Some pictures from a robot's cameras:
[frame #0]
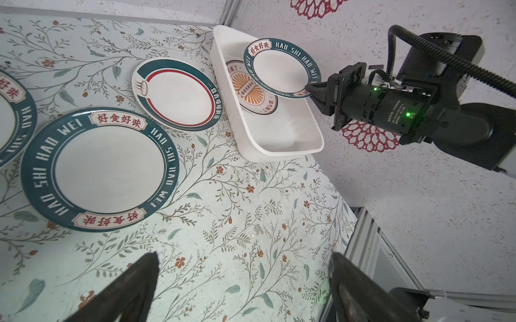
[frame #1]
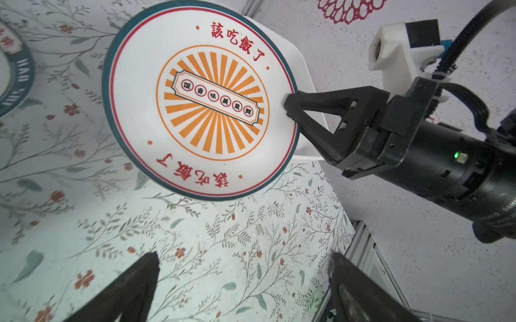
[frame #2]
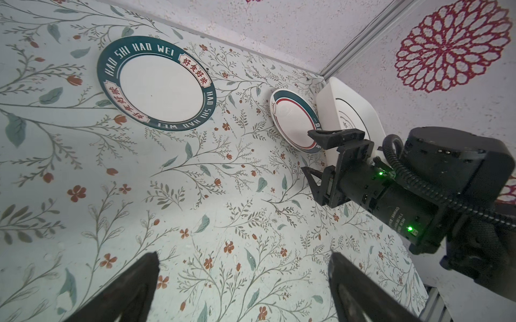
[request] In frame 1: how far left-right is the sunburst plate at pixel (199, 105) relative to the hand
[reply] 42 millimetres to the left to line up with the sunburst plate at pixel (199, 105).
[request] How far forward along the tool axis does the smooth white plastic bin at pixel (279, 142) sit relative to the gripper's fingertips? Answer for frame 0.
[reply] About 384 millimetres along the axis.
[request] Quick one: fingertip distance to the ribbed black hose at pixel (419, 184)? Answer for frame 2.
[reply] It measures 187 millimetres.
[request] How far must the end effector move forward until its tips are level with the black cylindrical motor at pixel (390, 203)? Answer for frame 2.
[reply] Approx. 101 millimetres.
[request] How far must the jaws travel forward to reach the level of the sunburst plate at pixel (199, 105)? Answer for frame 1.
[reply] Estimated 104 millimetres.
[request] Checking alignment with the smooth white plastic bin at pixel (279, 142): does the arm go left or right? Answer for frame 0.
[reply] It's right for the smooth white plastic bin at pixel (279, 142).
